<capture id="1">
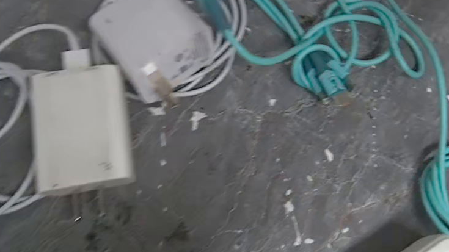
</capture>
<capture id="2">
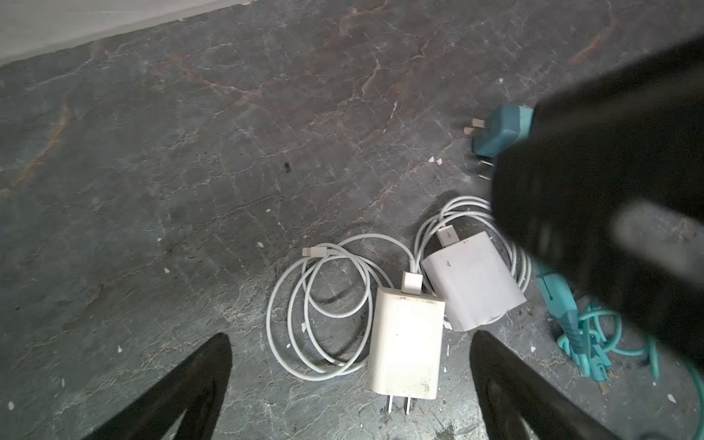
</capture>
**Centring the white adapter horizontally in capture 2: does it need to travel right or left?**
Left.

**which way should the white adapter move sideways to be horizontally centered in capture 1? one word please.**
Right.

